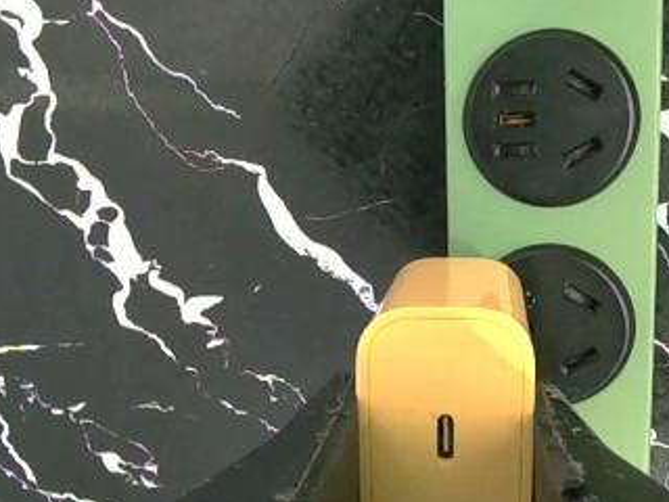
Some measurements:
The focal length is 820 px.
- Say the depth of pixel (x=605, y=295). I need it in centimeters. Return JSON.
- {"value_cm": 16.8}
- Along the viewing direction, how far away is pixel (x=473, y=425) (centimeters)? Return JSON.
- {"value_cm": 12.3}
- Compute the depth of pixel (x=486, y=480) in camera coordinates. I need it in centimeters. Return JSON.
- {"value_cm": 12.5}
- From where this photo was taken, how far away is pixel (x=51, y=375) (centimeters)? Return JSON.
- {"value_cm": 25.3}
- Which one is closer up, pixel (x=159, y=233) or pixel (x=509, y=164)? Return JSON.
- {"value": "pixel (x=509, y=164)"}
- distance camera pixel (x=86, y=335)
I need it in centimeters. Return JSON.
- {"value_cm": 24.7}
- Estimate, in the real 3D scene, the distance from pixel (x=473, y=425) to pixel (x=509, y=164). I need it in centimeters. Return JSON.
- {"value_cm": 6.8}
